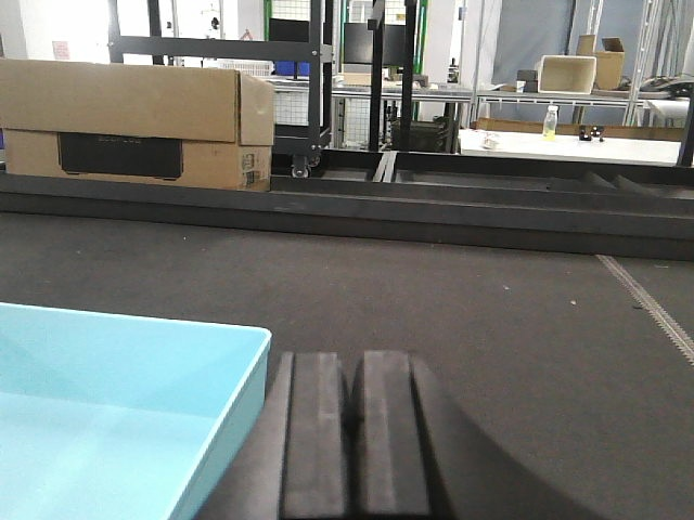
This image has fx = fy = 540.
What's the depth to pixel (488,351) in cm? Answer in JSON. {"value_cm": 64.3}
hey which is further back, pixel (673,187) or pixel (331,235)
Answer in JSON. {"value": "pixel (673,187)"}
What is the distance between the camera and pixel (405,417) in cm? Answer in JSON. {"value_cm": 9.1}
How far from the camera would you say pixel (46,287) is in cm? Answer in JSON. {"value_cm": 77.1}
